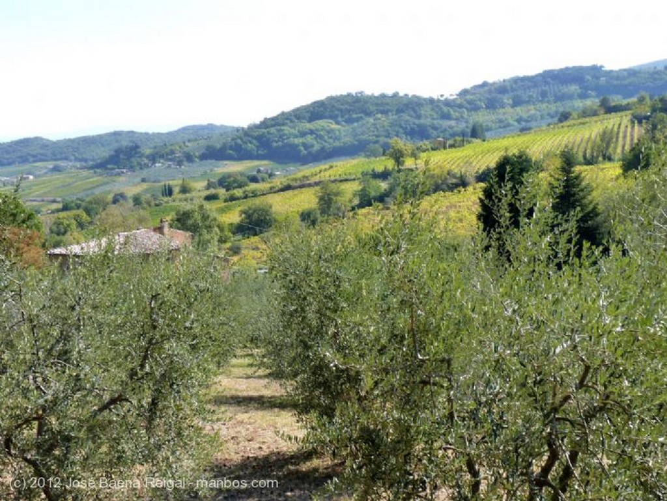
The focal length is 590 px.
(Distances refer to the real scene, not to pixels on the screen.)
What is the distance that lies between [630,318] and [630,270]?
59 centimetres

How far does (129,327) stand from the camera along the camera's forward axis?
9953 millimetres

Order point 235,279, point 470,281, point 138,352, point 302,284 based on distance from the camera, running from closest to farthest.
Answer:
point 470,281 → point 138,352 → point 302,284 → point 235,279

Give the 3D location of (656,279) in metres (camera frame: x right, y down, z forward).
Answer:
(3.54, 0.31, 6.48)

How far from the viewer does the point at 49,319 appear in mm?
9109

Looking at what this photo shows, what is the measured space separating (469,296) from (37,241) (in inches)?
1463

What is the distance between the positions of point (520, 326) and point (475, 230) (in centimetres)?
487

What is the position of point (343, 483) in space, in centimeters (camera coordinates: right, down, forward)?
(11, 264, 669)

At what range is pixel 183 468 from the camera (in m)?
9.62

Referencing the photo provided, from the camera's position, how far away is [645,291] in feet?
20.5

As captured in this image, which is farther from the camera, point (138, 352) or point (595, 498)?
point (138, 352)

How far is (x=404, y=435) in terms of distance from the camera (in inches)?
262

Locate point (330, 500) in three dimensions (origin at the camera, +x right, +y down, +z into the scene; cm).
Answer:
(-6, 536, 1268)

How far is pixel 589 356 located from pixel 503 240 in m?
3.05

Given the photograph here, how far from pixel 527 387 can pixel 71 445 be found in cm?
624

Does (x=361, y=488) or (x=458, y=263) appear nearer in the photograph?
(x=361, y=488)

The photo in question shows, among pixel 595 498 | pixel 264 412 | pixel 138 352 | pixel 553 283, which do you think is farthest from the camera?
pixel 264 412

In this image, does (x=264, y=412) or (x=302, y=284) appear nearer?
(x=302, y=284)

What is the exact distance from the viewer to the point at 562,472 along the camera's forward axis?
246 inches

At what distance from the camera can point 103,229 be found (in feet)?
41.5

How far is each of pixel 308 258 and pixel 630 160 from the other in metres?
51.5

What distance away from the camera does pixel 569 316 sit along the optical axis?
5828mm

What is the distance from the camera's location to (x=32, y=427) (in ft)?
28.9
